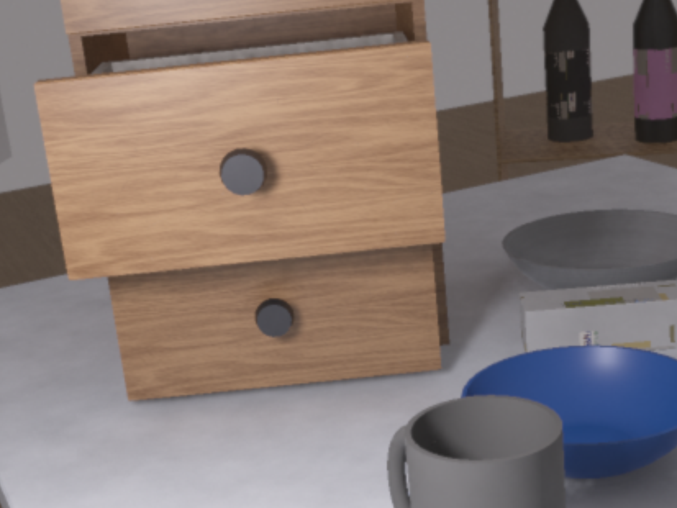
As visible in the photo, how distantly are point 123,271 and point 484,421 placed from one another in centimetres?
25.7

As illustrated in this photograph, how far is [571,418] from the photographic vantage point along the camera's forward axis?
2.755 ft

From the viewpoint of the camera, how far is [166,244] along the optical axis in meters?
0.772

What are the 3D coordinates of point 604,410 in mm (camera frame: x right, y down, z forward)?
(175, 103, 839)

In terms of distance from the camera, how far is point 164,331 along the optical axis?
914 mm

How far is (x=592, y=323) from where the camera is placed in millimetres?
943

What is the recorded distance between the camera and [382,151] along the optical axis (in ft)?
2.487

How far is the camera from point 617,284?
1017 mm

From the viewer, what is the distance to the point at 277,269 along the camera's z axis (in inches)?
35.53

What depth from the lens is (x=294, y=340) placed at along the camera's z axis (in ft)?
3.013

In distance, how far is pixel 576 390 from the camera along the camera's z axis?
85.1 cm

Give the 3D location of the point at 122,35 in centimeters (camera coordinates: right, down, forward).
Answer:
(-18.7, -18.9, 111.6)

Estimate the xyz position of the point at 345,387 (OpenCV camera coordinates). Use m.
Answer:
(0.005, 0.099, 0.940)
